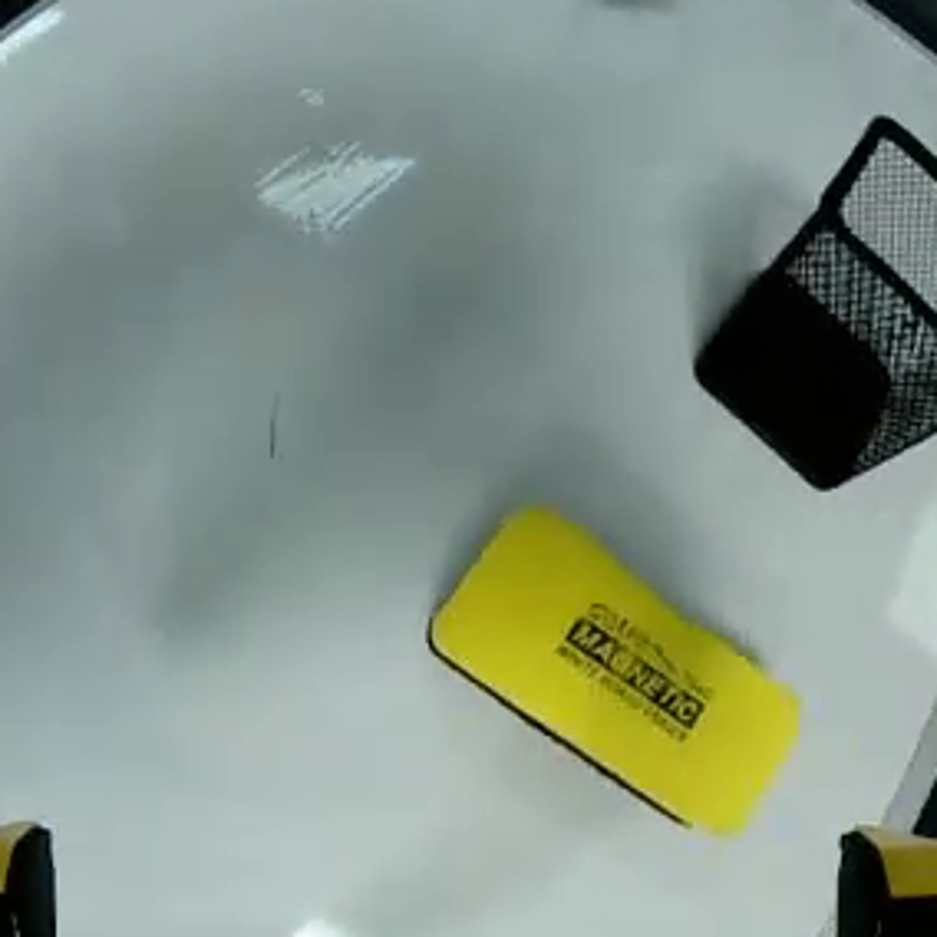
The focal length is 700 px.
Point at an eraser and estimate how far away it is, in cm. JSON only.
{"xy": [618, 668], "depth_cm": 18.4}
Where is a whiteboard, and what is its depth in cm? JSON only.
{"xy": [37, 394], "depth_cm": 21.4}
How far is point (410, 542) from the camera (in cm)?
21.4
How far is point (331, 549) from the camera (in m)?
0.212
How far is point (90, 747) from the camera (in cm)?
19.0
